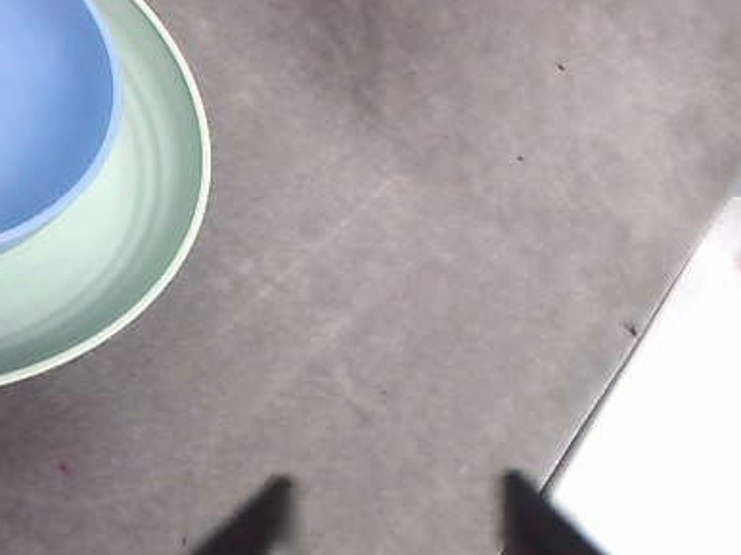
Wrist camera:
If the camera wanted to lean toward the plate @ (64, 291), which way would it lean, right or left? left
To spot the plate @ (64, 291) near the beginning of an edge-to-edge sweep of the photo, should the sweep begin at the right or left edge? left
